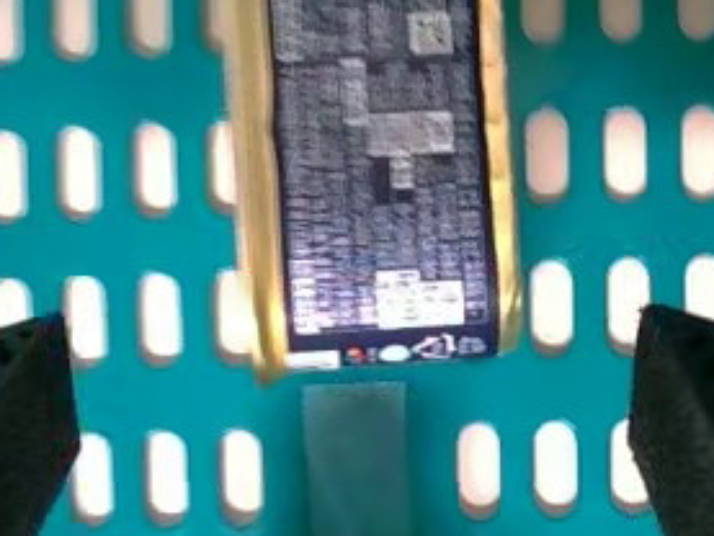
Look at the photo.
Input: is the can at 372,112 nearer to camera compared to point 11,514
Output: No.
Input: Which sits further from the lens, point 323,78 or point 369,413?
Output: Point 369,413.
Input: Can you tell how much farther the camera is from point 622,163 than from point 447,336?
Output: Around 47 mm.
